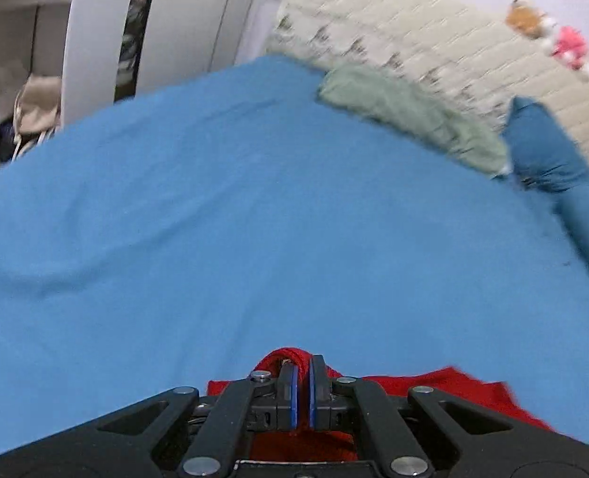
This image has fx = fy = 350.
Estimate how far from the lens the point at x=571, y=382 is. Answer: 0.322 m
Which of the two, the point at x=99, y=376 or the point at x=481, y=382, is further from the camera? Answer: The point at x=481, y=382
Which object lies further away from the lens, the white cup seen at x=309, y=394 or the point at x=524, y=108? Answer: No white cup visible
